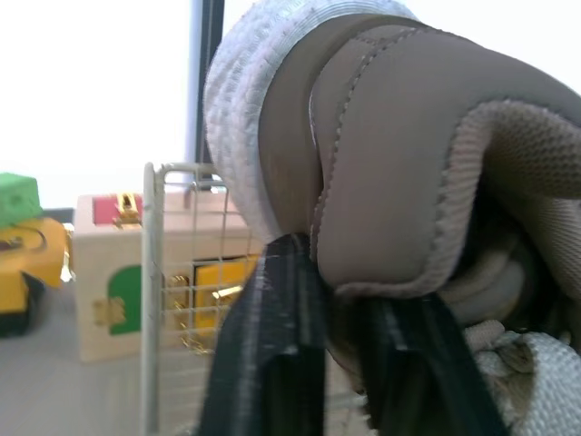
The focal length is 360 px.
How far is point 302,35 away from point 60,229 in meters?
0.45

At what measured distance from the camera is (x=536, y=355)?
0.07 meters

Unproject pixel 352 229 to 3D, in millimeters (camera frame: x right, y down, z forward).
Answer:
(11, 2, 63)

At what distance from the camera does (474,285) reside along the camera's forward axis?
0.08 m

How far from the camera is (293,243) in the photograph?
7.9 centimetres

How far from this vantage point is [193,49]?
0.67 m

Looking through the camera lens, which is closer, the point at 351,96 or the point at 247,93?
the point at 351,96

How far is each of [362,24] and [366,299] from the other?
73 millimetres

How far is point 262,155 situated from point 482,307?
6.7 cm

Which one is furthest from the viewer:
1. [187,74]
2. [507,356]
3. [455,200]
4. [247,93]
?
[187,74]

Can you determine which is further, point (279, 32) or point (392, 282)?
point (279, 32)

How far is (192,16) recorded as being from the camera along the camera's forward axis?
2.140ft

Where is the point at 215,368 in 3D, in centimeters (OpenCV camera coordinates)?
(-1.3, 2.6, 6.0)

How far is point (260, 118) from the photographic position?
0.10m

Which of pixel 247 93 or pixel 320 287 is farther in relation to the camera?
pixel 247 93

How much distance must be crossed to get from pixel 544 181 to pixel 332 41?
57mm

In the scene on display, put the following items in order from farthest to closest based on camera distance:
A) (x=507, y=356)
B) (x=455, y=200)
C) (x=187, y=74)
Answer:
(x=187, y=74) > (x=507, y=356) > (x=455, y=200)

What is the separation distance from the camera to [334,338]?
0.07 metres

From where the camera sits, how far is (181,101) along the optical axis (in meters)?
0.69

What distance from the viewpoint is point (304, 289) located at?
0.07m

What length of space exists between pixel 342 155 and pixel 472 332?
4.8 cm

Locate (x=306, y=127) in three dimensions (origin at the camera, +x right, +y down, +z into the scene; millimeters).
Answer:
(3, -21, 84)

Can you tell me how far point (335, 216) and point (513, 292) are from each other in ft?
0.15
